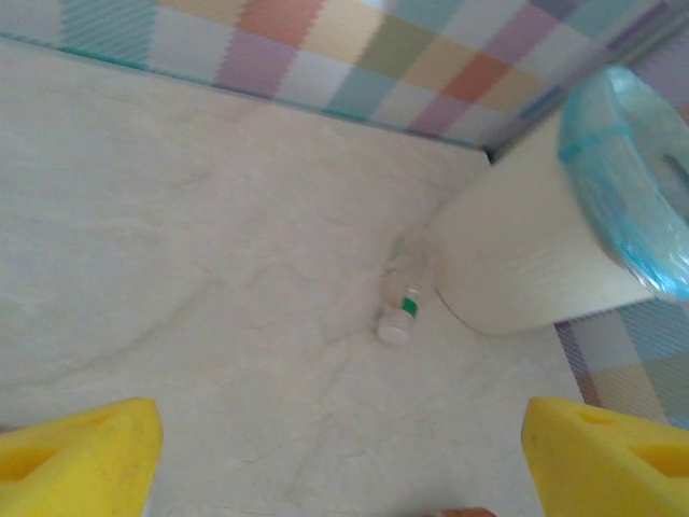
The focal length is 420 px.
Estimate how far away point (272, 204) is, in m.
0.527
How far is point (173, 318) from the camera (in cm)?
40.7
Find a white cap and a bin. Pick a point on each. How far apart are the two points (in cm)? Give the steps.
White cap: at (395, 323), depth ~ 49.2 cm
Bin: at (573, 231), depth ~ 43.5 cm
Offset across the image ~ 20.5 cm
Depth offset = 49.2 - 43.5 = 5.7 cm
Straight-line distance = sqrt(offset across the image**2 + depth offset**2) = sqrt(20.5**2 + 5.7**2) = 21.3 cm
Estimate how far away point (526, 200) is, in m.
0.475
